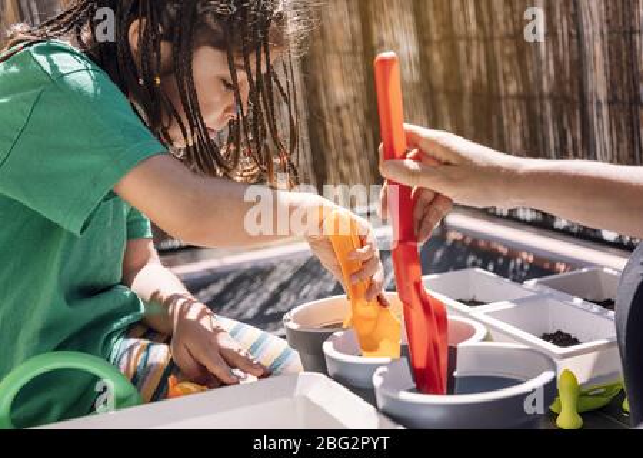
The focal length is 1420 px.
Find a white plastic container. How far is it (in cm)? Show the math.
Position in the image: (252, 410)
Endpoints: (46, 427), (395, 424)
Span in the image = sqrt((395 - 46)^2 + (427 - 424)^2) = 349 px
Real span: about 32.0 cm
Depth = focal length * real span / span in the image = 1420 * 32.0 / 349 = 130.2 cm
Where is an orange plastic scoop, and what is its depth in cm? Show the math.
Position in the image: (406, 242)
Endpoints: (383, 53), (432, 391)
Span in the image = sqrt((432 - 383)^2 + (391 - 53)^2) = 342 px
Real span: about 34.1 cm
Depth = focal length * real span / span in the image = 1420 * 34.1 / 342 = 141.6 cm
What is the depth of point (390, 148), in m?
1.395
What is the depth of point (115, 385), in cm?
142.2
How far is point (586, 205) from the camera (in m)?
1.432
